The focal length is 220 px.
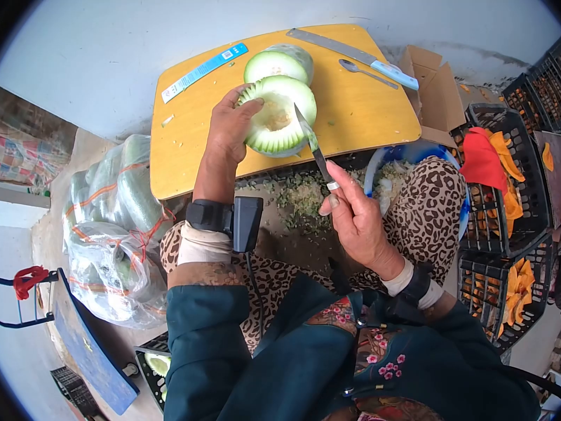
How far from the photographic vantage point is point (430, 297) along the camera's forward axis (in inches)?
9.31

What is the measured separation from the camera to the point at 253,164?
39.0 cm

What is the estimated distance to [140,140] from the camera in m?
0.545

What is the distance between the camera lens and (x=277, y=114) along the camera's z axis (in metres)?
0.346

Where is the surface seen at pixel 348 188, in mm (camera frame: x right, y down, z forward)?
(81, -27, 246)

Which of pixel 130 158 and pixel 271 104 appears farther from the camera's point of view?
pixel 130 158

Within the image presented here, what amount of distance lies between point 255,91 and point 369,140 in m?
0.227

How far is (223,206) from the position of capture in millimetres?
266

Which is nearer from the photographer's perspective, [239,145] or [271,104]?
[239,145]

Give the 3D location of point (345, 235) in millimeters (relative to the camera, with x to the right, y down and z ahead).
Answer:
(79, 30, 254)

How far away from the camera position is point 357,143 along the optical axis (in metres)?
0.374

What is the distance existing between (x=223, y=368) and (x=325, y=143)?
0.381 m

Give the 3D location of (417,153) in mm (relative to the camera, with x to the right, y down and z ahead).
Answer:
(440, -190, 582)

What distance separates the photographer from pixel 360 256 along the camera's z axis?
253 mm

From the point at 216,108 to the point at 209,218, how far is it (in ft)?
0.520

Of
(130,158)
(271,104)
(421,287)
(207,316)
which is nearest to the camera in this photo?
(207,316)

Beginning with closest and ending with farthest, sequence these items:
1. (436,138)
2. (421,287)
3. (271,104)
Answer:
(421,287) → (271,104) → (436,138)

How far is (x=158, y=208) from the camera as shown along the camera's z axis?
1.773 ft

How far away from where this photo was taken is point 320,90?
0.398 m

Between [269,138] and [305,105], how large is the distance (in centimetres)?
6.9

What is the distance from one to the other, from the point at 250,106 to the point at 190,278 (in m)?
0.233

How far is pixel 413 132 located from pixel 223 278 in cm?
43.2

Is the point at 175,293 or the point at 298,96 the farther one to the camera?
the point at 298,96
